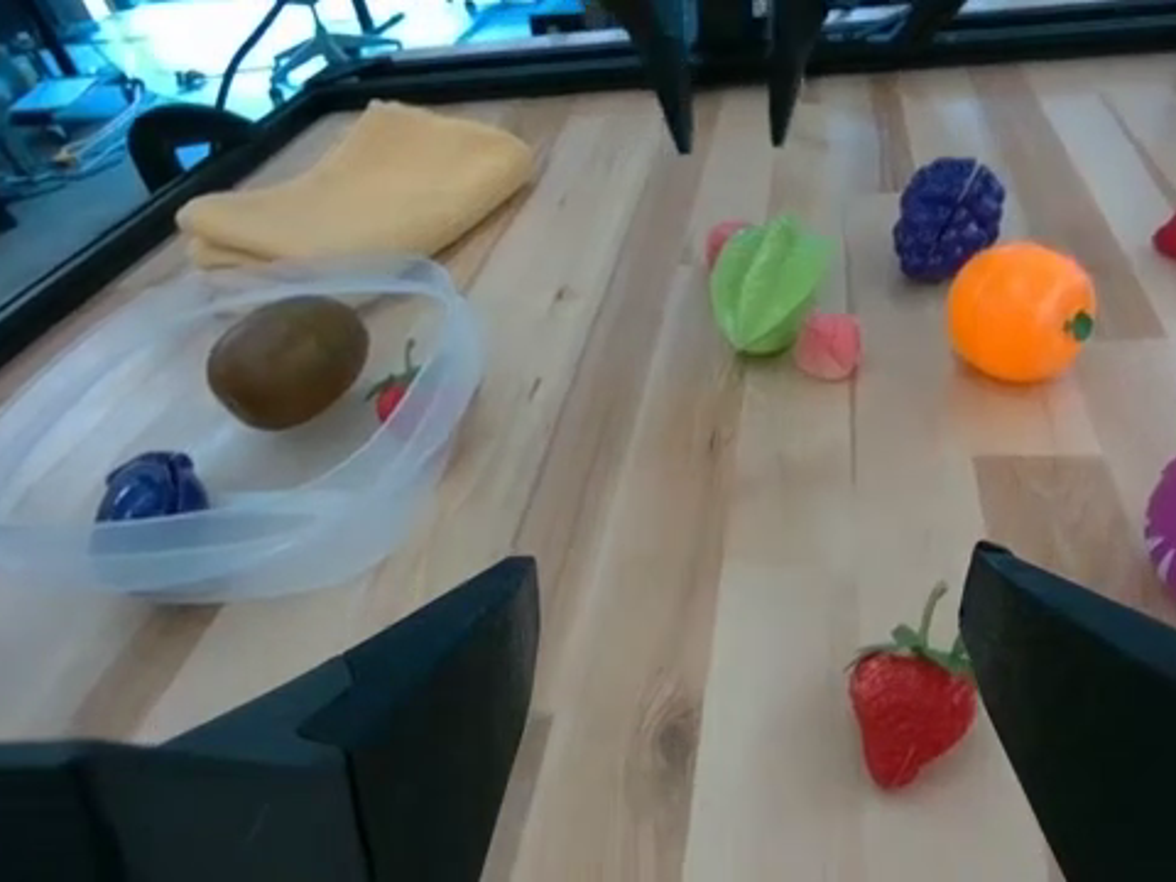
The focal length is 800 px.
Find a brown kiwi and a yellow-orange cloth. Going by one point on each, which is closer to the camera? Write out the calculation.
Brown kiwi: at (285, 358), depth: about 31.4 cm
Yellow-orange cloth: at (422, 170), depth: about 48.9 cm
Comparison: 31.4 < 48.9
Answer: brown kiwi
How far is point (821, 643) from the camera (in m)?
0.24
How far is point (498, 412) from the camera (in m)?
0.35
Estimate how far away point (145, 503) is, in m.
0.27
